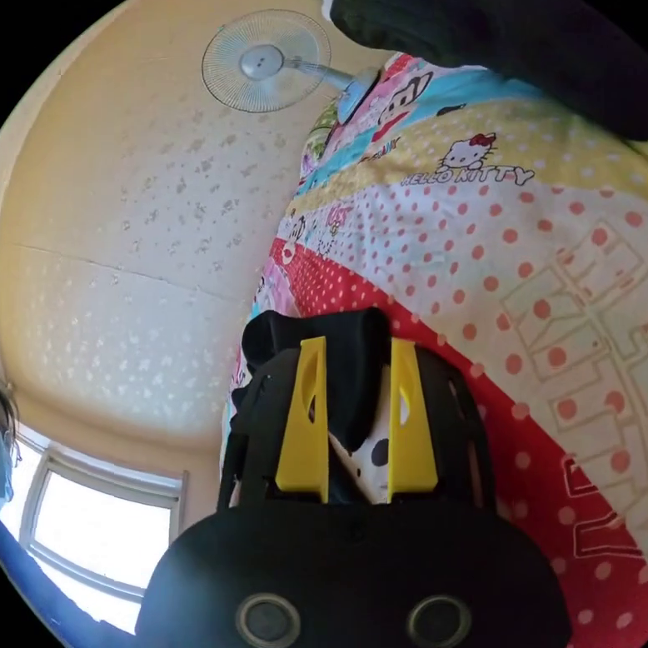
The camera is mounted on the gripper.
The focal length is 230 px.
The distance from the camera to point column 233, row 336 is 1.31 meters.
The estimated depth of point column 163, row 218 from the camera is 0.97 meters.
The camera is separated from point column 225, row 392 by 1.45 meters.
The camera depth at point column 261, row 161 is 0.98 meters.
